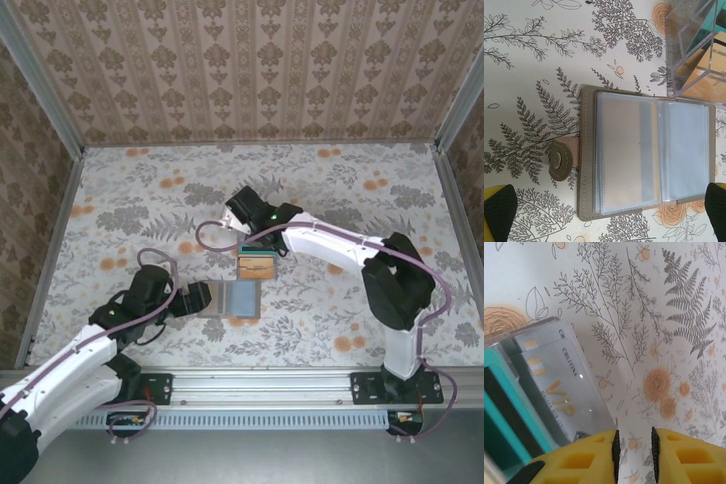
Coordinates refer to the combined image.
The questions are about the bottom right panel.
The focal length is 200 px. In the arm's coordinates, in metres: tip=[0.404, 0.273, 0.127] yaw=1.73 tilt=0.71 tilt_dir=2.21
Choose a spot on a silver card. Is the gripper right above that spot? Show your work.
Silver card: pixel (557, 388)
Spot straight below the gripper: (593, 411)
Offset right in the image ≈ -0.020 m
Offset up in the image ≈ 0.016 m
Image right, in the arm's axes = (cos(yaw), sin(yaw)) = (cos(1.73), sin(1.73)) = (-0.159, 0.987)
Image up, in the arm's axes = (-sin(yaw), cos(yaw)) = (-0.987, -0.159)
Move = offset right * image right + offset up * image up = -0.020 * (-0.159, 0.987) + 0.016 * (-0.987, -0.159) = (-0.013, -0.022) m
Target = tip + move = (0.404, 0.273) + (-0.013, -0.022) = (0.391, 0.251) m
Length of the move = sqrt((-0.013)^2 + (-0.022)^2) = 0.026 m
Lined up (within 0.02 m)? 0.026 >= 0.02, so no
